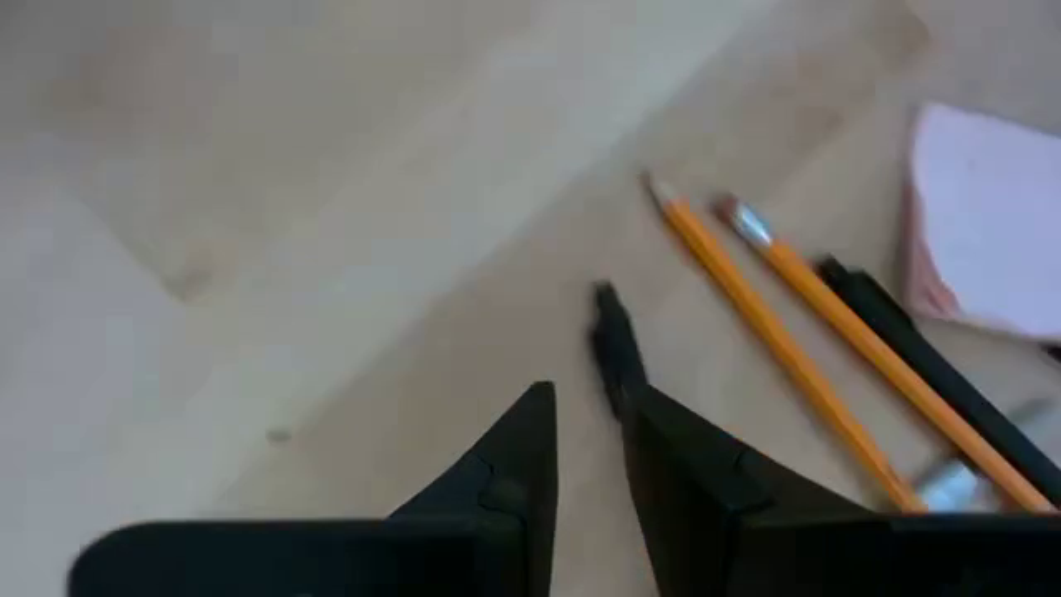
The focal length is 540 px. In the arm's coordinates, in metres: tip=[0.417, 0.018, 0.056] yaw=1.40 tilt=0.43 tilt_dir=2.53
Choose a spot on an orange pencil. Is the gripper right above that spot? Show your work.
Orange pencil: at (738, 216)
Spot straight below the gripper: (531, 373)
Error right in the image ≈ 0.068 m
Error up in the image ≈ 0.050 m
Image right, in the arm's axes = (cos(yaw), sin(yaw)) = (cos(1.40), sin(1.40)) = (0.170, 0.985)
Image up, in the arm's axes = (-sin(yaw), cos(yaw)) = (-0.985, 0.170)
Move = error right × image right + error up × image up = 0.068 × (0.170, 0.985) + 0.050 × (-0.985, 0.170) = (-0.038, 0.075) m
Goal = tip + move = (0.417, 0.018) + (-0.038, 0.075) = (0.379, 0.093) m
Distance to move = √((-0.038)² + 0.075²) = 0.084 m
Lined up (within 0.02 m)? 0.084 ≥ 0.02, so no
